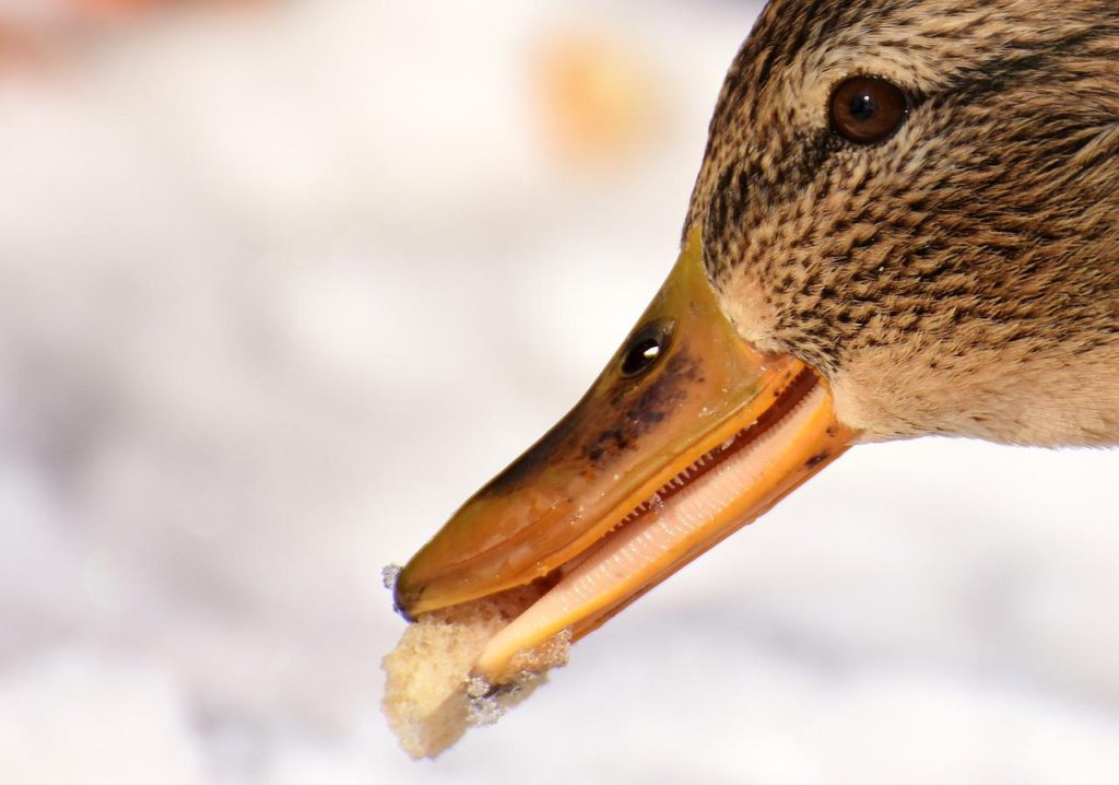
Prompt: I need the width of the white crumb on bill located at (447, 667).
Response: roughly 0.8 inches

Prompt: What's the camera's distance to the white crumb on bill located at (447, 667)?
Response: 10.1 inches or so.

